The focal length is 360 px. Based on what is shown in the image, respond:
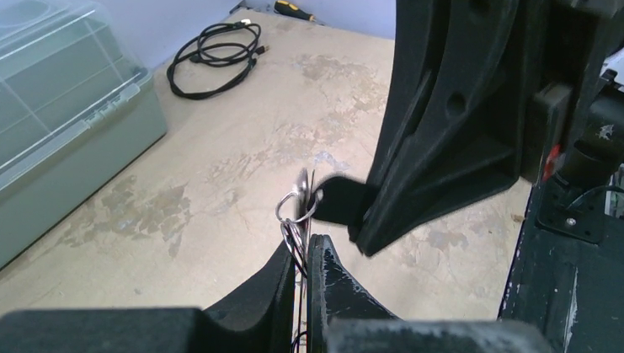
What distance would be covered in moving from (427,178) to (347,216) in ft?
0.123

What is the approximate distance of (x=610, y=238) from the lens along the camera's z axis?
1.313 ft

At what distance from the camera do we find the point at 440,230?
44.0cm

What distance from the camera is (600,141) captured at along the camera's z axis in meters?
0.365

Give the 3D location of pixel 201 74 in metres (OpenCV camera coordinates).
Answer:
(-0.213, -0.197, 0.712)

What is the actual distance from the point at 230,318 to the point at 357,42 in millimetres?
741

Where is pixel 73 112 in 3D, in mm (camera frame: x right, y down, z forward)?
(-294, -79, 458)

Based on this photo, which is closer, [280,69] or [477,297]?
[477,297]

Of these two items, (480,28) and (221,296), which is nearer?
(480,28)

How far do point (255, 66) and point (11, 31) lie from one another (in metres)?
0.377

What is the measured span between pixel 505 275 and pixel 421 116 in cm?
33.6

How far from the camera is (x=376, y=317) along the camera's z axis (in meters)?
0.069

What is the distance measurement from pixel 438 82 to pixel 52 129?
18.73 inches

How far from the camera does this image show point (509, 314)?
36.5 cm

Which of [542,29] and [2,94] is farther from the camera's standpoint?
[2,94]

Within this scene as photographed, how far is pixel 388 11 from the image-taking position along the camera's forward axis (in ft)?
2.447

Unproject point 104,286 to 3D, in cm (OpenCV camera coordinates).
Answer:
(-24.6, 13.0, 43.7)

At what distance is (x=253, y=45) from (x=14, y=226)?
1.615ft

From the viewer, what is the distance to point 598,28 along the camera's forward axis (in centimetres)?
10.6

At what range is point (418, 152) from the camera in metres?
0.139

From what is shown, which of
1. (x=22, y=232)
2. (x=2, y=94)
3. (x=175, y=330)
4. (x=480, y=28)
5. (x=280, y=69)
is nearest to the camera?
(x=175, y=330)

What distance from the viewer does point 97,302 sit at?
16.78 inches

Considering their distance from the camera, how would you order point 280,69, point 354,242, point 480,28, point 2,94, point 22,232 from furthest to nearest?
point 280,69
point 22,232
point 2,94
point 354,242
point 480,28
